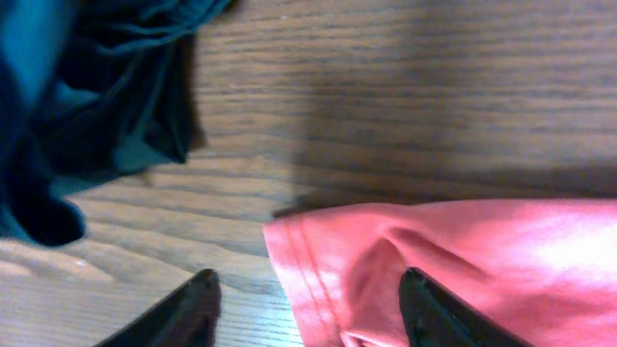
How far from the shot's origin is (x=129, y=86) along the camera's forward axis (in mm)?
135

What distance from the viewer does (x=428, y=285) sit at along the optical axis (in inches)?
3.07

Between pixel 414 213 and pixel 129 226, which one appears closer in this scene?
pixel 414 213

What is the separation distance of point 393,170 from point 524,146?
5.6cm

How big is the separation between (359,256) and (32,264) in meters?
0.202

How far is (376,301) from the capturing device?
5.09 inches

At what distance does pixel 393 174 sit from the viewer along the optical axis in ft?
0.475

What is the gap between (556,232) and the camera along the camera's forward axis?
118 millimetres

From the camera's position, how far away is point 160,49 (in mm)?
142

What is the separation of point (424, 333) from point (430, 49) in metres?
0.118

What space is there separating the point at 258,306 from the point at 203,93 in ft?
0.374

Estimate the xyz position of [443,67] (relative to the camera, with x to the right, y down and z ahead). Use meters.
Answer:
(0.060, -0.048, 0.140)

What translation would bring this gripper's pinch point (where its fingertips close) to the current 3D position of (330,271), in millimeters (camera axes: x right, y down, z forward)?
(9, 9, 43)

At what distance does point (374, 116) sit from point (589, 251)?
99 mm

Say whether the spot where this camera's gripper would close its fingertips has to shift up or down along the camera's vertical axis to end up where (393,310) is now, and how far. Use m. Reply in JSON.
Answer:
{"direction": "down", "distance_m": 0.022}

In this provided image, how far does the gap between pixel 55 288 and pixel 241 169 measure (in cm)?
14.2

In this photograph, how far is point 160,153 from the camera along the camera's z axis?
0.467ft

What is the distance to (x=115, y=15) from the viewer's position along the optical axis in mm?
103

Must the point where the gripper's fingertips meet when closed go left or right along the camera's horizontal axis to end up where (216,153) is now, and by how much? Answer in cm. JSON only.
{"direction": "left", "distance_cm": 4.9}

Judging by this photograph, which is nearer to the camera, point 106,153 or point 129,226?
point 106,153

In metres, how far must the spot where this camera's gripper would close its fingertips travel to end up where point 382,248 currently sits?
0.050

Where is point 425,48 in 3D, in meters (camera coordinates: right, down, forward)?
(0.052, -0.057, 0.142)

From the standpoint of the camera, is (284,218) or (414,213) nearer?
(414,213)

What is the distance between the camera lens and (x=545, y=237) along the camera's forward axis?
120mm

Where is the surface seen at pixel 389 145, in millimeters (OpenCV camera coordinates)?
(37, -13, 145)
